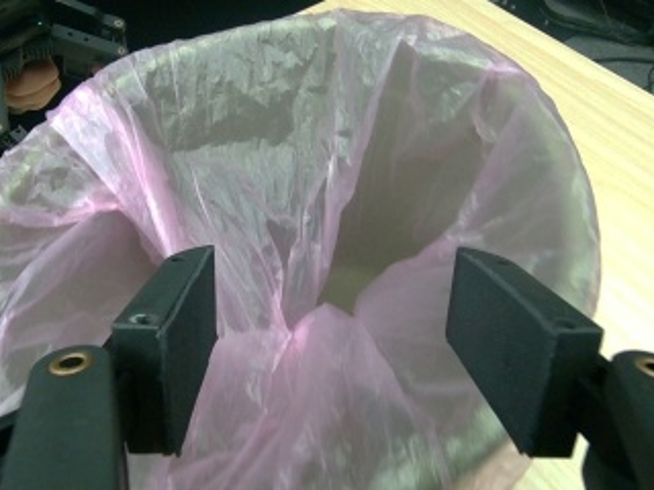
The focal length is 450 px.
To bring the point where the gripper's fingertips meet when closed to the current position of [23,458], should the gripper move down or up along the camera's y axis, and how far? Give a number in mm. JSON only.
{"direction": "down", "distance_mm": 17}

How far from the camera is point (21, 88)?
0.286 meters

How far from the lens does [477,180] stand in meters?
0.201

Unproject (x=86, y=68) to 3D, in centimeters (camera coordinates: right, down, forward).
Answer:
(-17.1, -12.6, 30.2)

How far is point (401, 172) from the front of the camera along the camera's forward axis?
0.224m

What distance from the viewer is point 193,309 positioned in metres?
0.083

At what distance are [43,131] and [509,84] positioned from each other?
0.639 ft

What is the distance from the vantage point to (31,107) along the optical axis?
0.299 meters

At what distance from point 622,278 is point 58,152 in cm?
36.6

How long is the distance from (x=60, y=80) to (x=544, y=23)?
169.4cm

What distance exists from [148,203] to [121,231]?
0.064 ft

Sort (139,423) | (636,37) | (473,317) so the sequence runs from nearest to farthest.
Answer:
(139,423)
(473,317)
(636,37)

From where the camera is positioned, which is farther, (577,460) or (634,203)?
(634,203)

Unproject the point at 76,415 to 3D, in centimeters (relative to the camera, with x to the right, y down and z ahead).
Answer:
(-3.1, 2.1, 5.3)

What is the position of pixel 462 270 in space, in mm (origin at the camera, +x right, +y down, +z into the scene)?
(29, 6, 100)

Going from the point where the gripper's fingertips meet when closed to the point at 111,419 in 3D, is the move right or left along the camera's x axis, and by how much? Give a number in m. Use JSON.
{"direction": "left", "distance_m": 0.026}

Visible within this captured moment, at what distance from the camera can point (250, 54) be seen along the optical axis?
20.8 centimetres

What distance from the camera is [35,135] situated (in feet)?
0.599

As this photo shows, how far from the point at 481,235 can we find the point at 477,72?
67mm

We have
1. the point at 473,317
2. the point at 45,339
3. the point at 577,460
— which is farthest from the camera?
the point at 577,460

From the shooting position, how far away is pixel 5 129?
0.850 feet

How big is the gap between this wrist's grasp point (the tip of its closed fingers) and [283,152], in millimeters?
119

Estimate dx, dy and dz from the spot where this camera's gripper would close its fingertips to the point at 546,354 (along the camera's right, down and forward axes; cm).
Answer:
(3.5, 1.1, -4.1)

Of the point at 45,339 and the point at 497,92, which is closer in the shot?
the point at 45,339

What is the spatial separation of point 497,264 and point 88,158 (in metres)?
0.170

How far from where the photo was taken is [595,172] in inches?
15.27

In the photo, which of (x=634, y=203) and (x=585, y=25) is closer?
(x=634, y=203)
